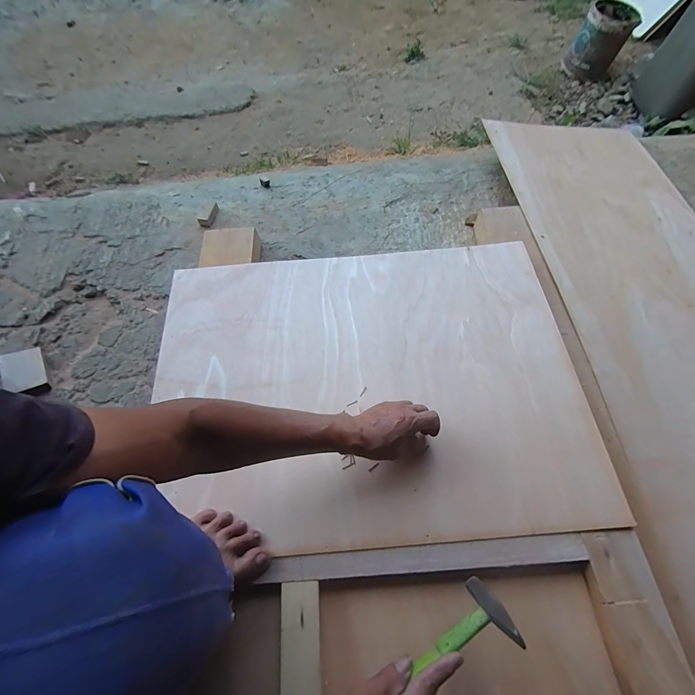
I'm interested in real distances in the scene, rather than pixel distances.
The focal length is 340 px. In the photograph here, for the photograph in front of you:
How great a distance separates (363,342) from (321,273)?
183 millimetres

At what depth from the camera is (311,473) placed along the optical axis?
1.738 ft

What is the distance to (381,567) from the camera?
0.474 m

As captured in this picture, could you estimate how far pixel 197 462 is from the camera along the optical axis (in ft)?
1.201

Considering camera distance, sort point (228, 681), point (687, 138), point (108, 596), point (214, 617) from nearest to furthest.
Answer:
point (108, 596), point (214, 617), point (228, 681), point (687, 138)

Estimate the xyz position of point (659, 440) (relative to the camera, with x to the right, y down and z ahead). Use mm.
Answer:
(550, 163, 605)

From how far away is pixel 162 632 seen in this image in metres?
0.143

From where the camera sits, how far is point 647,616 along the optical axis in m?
0.437

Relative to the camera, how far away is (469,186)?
3.122 feet

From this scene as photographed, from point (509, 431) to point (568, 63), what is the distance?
1.648m

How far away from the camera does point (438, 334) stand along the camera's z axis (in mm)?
636

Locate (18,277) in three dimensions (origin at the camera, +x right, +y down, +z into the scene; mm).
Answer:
(-814, -174, 841)

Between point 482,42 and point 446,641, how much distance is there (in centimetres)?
209.8

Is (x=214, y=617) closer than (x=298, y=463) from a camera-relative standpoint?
Yes

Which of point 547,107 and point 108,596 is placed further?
point 547,107

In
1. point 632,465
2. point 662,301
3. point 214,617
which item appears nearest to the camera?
point 214,617

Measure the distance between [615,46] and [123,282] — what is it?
1.862 metres

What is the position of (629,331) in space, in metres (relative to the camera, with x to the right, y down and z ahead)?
(0.565, -0.032, 0.690)

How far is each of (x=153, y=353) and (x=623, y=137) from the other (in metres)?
1.387

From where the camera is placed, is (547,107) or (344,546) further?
(547,107)

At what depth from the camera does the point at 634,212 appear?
0.866m

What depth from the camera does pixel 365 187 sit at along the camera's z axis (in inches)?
37.74

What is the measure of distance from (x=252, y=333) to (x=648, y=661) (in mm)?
726
